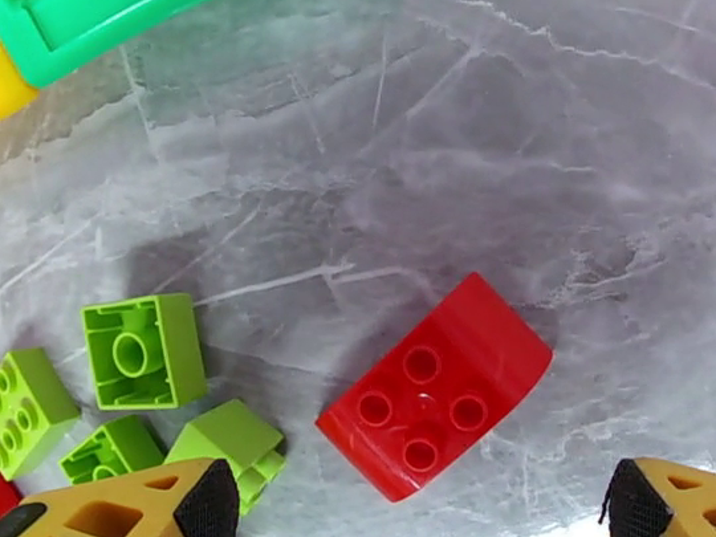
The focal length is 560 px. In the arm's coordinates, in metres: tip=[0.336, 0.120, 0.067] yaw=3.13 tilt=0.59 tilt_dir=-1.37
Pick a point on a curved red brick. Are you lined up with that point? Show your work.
Curved red brick: pixel (436, 389)
Where the gripper would land: (451, 431)
Error right in the picture ≈ -0.003 m
Error up in the picture ≈ 0.011 m
Picture right, in the arm's axes = (cos(yaw), sin(yaw)) = (cos(3.13), sin(3.13)) = (-1.000, 0.012)
Picture up, in the arm's axes = (-sin(yaw), cos(yaw)) = (-0.012, -1.000)
Move = error right × picture right + error up × picture up = -0.003 × (-1.000, 0.012) + 0.011 × (-0.012, -1.000) = (0.003, -0.011) m
Target = tip + move = (0.336, 0.120) + (0.003, -0.011) = (0.339, 0.109) m
Distance to move = √(0.003² + (-0.011)²) = 0.011 m
Lined up (within 0.02 m)? 0.011 < 0.02, so yes
